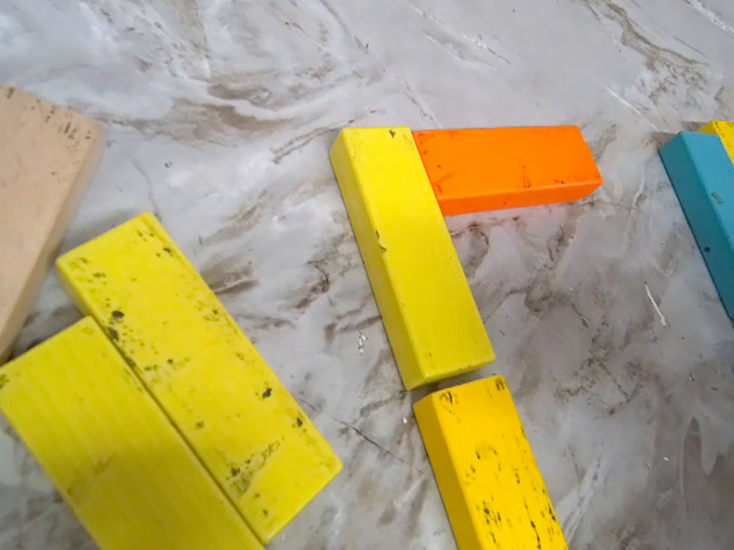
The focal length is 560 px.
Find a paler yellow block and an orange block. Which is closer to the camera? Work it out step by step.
Paler yellow block: at (436, 329), depth ≈ 18.0 cm
Orange block: at (491, 167), depth ≈ 21.8 cm
Compare the depths: 18.0 < 21.8
Answer: paler yellow block
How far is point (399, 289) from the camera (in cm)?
18.1
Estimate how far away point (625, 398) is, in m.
0.22
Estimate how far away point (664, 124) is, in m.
0.30
